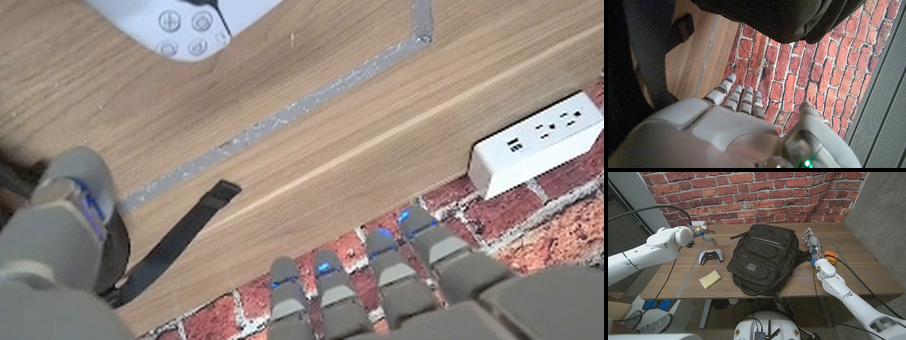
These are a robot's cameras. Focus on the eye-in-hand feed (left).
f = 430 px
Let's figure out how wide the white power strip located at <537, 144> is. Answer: Roughly 0.07 metres
